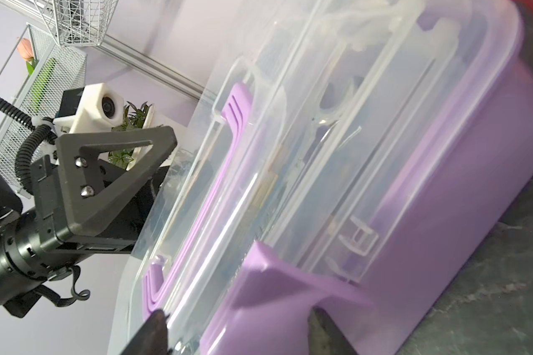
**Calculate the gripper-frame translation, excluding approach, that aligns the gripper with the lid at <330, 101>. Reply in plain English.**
In the plane perpendicular to the gripper's axis, the tool must move to align with the lid at <330, 101> by 3.2 cm to the right and 6.4 cm up.

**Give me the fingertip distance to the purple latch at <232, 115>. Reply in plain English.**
The distance separating the purple latch at <232, 115> from the fingertips is 9.3 cm.

